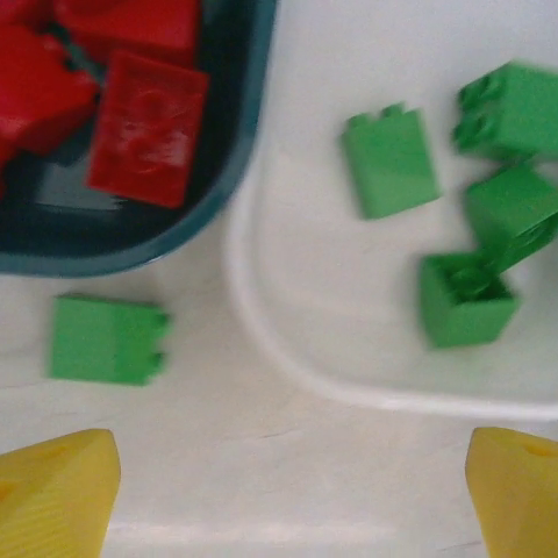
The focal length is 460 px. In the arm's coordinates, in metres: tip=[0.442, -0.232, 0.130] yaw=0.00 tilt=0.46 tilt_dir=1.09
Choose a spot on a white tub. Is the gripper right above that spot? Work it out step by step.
White tub: pixel (324, 308)
Where the gripper would land: (234, 349)
Gap right in the image ≈ 0.040 m
Gap up in the image ≈ 0.017 m
Image right, in the arm's axes = (cos(yaw), sin(yaw)) = (cos(0.00), sin(0.00)) = (1.000, 0.000)
Image up, in the arm's axes = (-sin(yaw), cos(yaw)) = (0.000, 1.000)
Move = gap right · image right + gap up · image up = 0.040 · (1.000, 0.000) + 0.017 · (0.000, 1.000) = (0.040, 0.017) m
New position = tip + move = (0.442, -0.232) + (0.040, 0.017) = (0.482, -0.215) m
Distance to move = √(0.040² + 0.017²) = 0.043 m
Lined up (within 0.02 m)? 0.043 ≥ 0.02, so no
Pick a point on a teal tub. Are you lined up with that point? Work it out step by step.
Teal tub: pixel (156, 254)
Where the gripper would land: (234, 349)
Gap right in the image ≈ -0.028 m
Gap up in the image ≈ 0.041 m
Image right, in the arm's axes = (cos(yaw), sin(yaw)) = (cos(0.00), sin(0.00)) = (1.000, 0.000)
Image up, in the arm's axes = (-sin(yaw), cos(yaw)) = (0.000, 1.000)
Move = gap right · image right + gap up · image up = -0.028 · (1.000, 0.000) + 0.041 · (0.000, 1.000) = (-0.028, 0.041) m
New position = tip + move = (0.442, -0.232) + (-0.028, 0.041) = (0.414, -0.191) m
Distance to move = √((-0.028)² + 0.041²) = 0.050 m
Lined up (within 0.02 m)? 0.050 ≥ 0.02, so no
